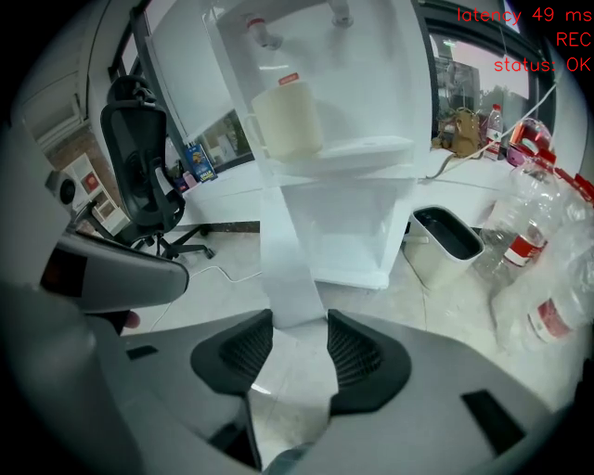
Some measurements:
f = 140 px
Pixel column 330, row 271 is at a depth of 490 millimeters.
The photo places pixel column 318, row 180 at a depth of 240 millimeters.
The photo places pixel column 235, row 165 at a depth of 911 millimeters.
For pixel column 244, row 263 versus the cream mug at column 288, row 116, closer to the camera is the cream mug at column 288, row 116.
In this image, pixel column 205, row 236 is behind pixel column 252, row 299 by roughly 546 millimeters.
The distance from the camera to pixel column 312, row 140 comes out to 161 millimeters.
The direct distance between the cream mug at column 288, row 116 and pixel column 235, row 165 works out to 988 millimeters.
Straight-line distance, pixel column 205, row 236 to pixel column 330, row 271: 1147 millimeters.
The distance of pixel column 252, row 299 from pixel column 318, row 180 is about 546 millimeters.
